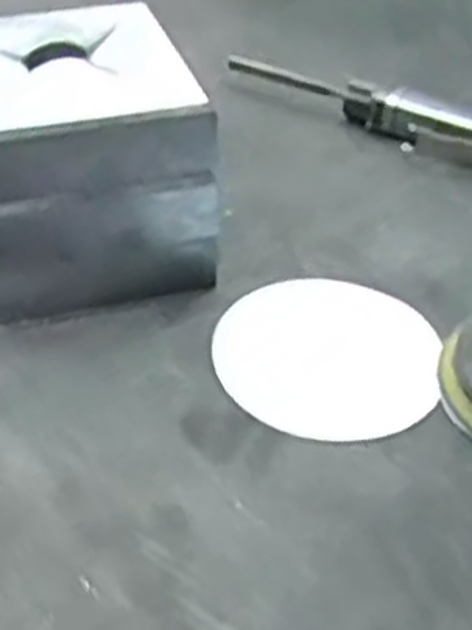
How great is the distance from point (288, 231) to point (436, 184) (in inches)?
4.07

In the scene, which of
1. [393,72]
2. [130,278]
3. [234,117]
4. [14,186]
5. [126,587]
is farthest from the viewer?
[393,72]

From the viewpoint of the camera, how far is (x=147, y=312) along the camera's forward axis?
546mm

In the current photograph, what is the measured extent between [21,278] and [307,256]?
0.168m

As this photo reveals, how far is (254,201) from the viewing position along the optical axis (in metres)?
0.633

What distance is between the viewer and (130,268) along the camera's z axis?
0.537 m

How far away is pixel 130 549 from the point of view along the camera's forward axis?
0.427 meters

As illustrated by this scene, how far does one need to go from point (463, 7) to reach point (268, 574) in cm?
59.3

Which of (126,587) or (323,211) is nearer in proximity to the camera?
(126,587)

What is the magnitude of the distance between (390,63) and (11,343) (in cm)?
40.8

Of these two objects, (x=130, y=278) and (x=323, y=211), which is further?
(x=323, y=211)

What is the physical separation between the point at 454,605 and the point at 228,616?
9.2 cm

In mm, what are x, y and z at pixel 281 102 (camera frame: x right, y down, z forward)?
(31, -147, 722)

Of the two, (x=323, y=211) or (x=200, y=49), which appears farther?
(x=200, y=49)

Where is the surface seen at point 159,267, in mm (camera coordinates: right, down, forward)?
(-41, -25, 541)

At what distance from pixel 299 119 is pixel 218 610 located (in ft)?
1.289

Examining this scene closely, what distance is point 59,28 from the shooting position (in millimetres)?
552

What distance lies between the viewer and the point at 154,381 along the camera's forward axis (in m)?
0.508

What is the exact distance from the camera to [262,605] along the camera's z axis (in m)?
0.409

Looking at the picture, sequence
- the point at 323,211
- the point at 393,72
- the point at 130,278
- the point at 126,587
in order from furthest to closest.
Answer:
the point at 393,72 > the point at 323,211 > the point at 130,278 > the point at 126,587

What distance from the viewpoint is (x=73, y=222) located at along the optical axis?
20.15 inches

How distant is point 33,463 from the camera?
0.458m

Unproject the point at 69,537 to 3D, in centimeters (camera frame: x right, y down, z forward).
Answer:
(-7.1, 9.4, 42.9)
